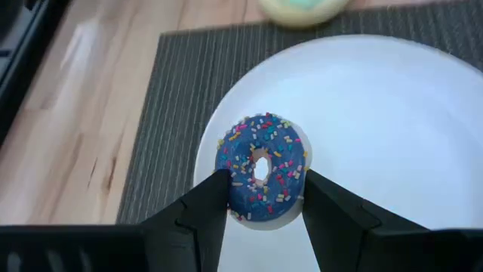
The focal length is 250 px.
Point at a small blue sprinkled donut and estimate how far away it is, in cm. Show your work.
Pixel: (266, 200)
Endpoints: (250, 227), (271, 113)
Span in the image = sqrt((271 - 250)^2 + (227 - 113)^2) = 116 px
True span: about 4.7 cm
Depth = focal length * true span / span in the image = 250 * 4.7 / 116 = 10.1 cm
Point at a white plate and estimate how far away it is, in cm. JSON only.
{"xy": [379, 95], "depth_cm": 17.2}
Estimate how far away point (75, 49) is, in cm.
28.0
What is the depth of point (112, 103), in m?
0.237
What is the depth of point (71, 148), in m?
0.229
